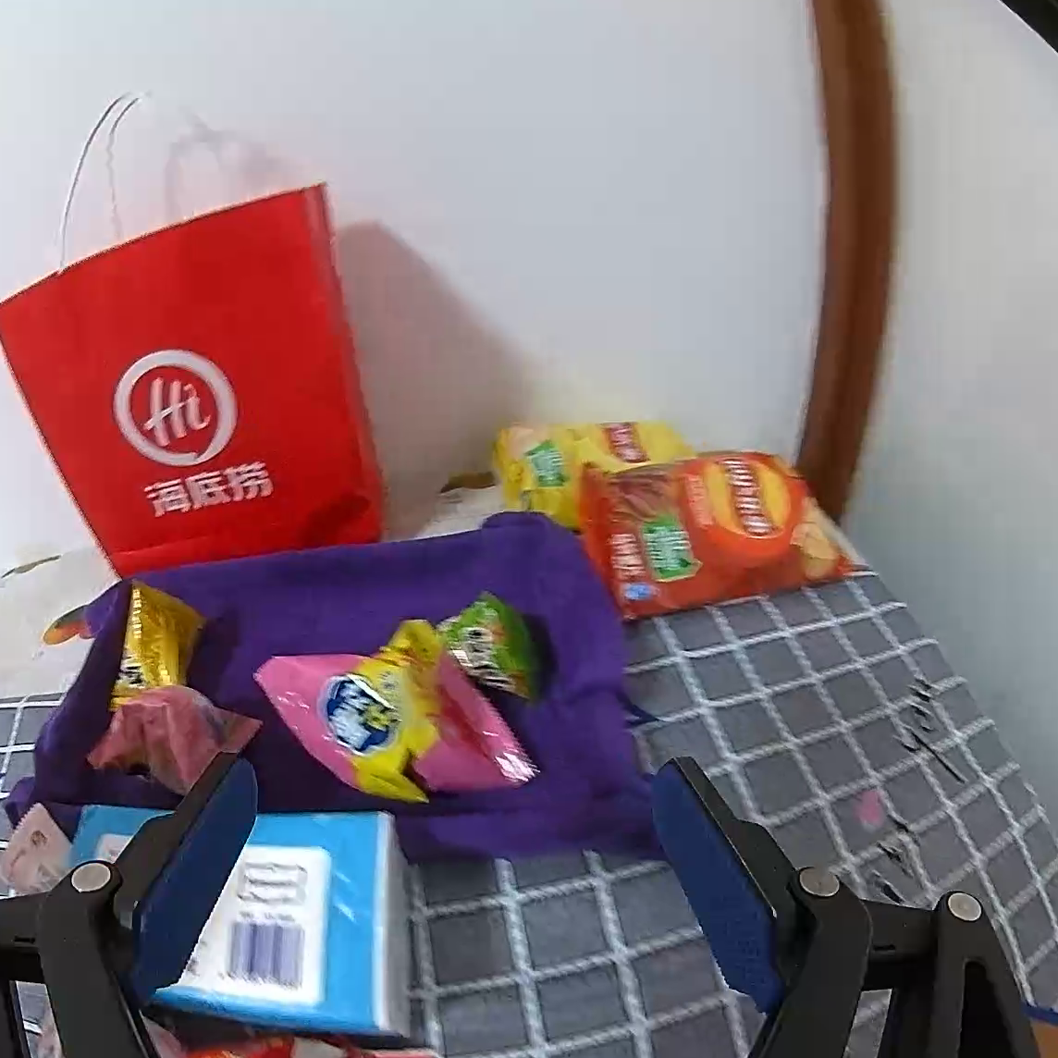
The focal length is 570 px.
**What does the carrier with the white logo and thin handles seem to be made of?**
It seems to be made of paper.

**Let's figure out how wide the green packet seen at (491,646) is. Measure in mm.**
About 43 millimetres across.

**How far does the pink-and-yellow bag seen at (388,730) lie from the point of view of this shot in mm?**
250 millimetres.

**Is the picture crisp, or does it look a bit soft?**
A bit soft and blurry

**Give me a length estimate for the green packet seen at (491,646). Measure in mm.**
It comes to about 62 millimetres.

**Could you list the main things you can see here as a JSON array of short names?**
["red paper bag", "yellow chip bag", "red chip bag", "purple cloth", "gold snack packet", "pink and yellow snack packet", "green snack packet", "crumpled pink packet", "blue and white box", "grey checked cloth", "gripper fingers"]

